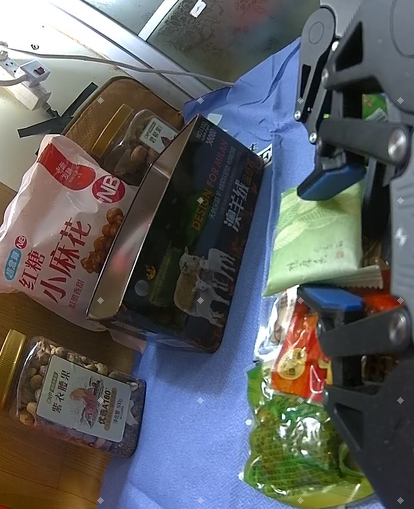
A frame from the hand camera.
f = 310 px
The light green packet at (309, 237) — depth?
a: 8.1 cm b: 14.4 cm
b: 14.4 cm
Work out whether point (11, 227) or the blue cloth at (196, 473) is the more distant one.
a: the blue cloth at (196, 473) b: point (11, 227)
b: point (11, 227)
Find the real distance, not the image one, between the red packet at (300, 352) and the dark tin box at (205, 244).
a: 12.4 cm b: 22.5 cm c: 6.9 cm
a: 12.4 cm
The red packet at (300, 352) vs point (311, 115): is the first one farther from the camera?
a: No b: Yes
a: No
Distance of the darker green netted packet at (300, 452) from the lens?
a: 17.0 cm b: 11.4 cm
b: 11.4 cm
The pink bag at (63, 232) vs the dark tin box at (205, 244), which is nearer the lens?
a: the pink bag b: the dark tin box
b: the dark tin box
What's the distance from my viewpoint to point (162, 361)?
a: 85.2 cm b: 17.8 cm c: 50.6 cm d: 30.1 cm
d: 30.1 cm
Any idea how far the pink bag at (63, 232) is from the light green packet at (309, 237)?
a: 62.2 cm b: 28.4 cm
b: 28.4 cm
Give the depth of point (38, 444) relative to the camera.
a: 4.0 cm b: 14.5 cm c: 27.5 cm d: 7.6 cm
c: 27.5 cm
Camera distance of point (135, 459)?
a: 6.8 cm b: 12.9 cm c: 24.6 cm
c: 24.6 cm
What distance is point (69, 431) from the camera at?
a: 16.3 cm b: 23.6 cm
b: 23.6 cm
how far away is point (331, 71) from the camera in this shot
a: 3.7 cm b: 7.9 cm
b: 7.9 cm
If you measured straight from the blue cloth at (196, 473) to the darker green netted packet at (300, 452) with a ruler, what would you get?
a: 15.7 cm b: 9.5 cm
b: 9.5 cm
